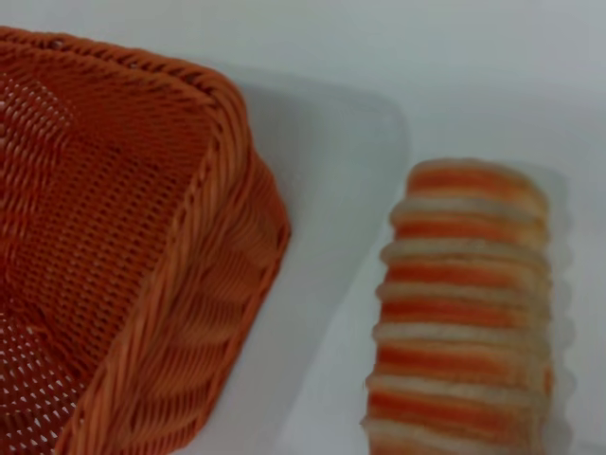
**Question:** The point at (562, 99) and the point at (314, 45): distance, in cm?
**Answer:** 13.8 cm.

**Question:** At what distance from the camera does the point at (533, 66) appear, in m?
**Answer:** 0.244 m.

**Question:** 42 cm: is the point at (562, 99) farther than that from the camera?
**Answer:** No.

